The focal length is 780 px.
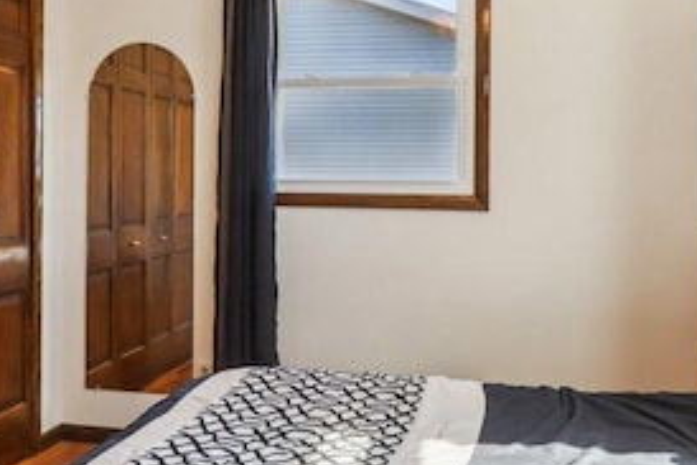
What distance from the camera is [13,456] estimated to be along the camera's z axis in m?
3.37

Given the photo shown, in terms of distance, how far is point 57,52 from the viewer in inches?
135

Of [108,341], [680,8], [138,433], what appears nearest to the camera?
[138,433]

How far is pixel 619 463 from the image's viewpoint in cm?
160

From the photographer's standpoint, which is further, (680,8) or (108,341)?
(108,341)

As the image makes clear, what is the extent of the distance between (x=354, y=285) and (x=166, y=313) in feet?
3.82

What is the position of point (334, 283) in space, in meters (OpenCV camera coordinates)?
(-0.06, 0.20, 3.34)

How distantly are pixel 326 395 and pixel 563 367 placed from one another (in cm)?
134

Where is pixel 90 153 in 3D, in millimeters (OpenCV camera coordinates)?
(-1180, -371, 3527)

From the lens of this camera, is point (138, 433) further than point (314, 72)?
No

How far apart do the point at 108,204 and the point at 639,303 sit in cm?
238

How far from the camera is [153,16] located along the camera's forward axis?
338 centimetres

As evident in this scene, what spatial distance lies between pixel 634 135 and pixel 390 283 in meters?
1.14

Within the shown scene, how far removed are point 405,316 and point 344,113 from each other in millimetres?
900

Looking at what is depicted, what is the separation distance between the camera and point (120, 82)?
11.7 ft

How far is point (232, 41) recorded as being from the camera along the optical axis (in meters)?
3.20

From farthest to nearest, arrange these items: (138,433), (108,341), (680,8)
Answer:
(108,341) > (680,8) > (138,433)

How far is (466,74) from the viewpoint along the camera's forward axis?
3.16m

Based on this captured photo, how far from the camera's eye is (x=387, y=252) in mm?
3274

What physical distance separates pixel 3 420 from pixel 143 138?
1.36 meters

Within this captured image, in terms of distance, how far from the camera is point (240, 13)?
318cm

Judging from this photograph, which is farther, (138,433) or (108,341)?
(108,341)

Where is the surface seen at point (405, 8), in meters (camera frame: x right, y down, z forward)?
(0.24, -0.95, 3.20)
